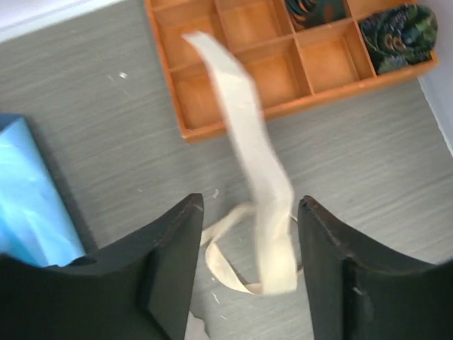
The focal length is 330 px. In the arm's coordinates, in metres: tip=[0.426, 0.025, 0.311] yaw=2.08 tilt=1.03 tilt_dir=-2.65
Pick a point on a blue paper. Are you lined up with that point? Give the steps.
Blue paper: at (4, 215)
Going straight down, the gripper lands at: (247, 210)
Offset right in the image ~ -0.277 m
Offset up in the image ~ -0.006 m
Image right, in the arm's axes = (cos(yaw), sin(yaw)) = (cos(2.08), sin(2.08)) = (-0.487, 0.873)
Image up, in the arm's axes = (-sin(yaw), cos(yaw)) = (-0.873, -0.487)
Move = offset right * image right + offset up * image up = -0.277 * (-0.487, 0.873) + (-0.006) * (-0.873, -0.487) = (0.140, -0.239) m
Goal = tip + move = (0.426, 0.025) + (0.140, -0.239) = (0.566, -0.214) m
Distance to move = sqrt(0.140**2 + (-0.239)**2) = 0.277 m
Lined up (within 0.02 m)? 0.277 >= 0.02, so no
